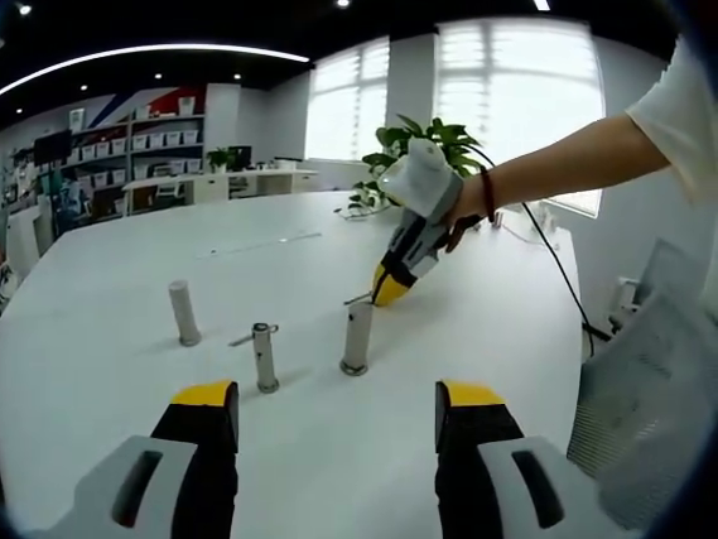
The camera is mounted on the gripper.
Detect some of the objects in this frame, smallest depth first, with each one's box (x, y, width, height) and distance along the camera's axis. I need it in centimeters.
- white cylinder: [252, 323, 27, 71]; 20.0 cm
- white cylinder: [341, 300, 33, 76]; 22.8 cm
- white cylinder: [169, 280, 32, 66]; 24.1 cm
- green potted plant: [347, 115, 134, 101]; 74.3 cm
- white desk: [122, 169, 195, 47]; 274.0 cm
- green potted plant: [207, 148, 29, 25]; 314.0 cm
- white storage bin: [112, 138, 14, 17]; 340.1 cm
- white storage bin: [149, 133, 15, 16]; 386.8 cm
- white storage bin: [178, 97, 18, 19]; 406.5 cm
- white storage bin: [165, 131, 17, 15]; 409.0 cm
- white storage bin: [182, 130, 16, 14]; 431.3 cm
- white storage bin: [185, 159, 17, 15]; 450.9 cm

